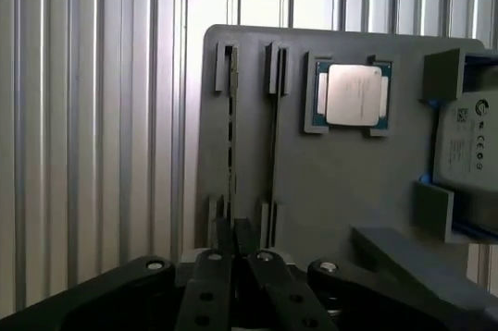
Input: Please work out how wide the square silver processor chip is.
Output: around 0.038 m
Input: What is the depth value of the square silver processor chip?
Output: around 0.257 m
